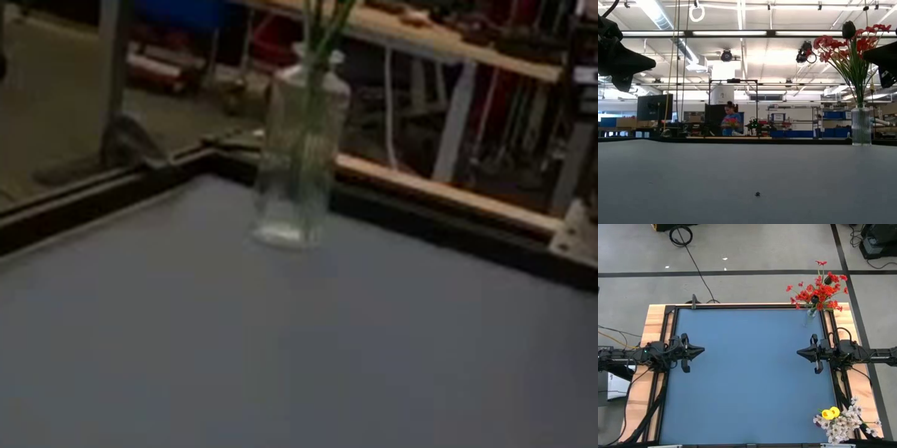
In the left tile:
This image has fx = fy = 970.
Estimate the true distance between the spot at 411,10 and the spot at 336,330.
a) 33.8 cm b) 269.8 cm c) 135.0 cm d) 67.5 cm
b) 269.8 cm
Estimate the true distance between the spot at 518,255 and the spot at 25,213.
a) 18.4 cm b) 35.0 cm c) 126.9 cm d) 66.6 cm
b) 35.0 cm
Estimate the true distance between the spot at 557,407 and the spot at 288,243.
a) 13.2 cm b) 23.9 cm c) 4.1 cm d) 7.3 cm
b) 23.9 cm
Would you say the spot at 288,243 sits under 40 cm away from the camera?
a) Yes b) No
b) No
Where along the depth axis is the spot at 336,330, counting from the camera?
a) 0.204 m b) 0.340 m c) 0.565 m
c) 0.565 m
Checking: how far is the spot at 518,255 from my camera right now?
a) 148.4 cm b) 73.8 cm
b) 73.8 cm
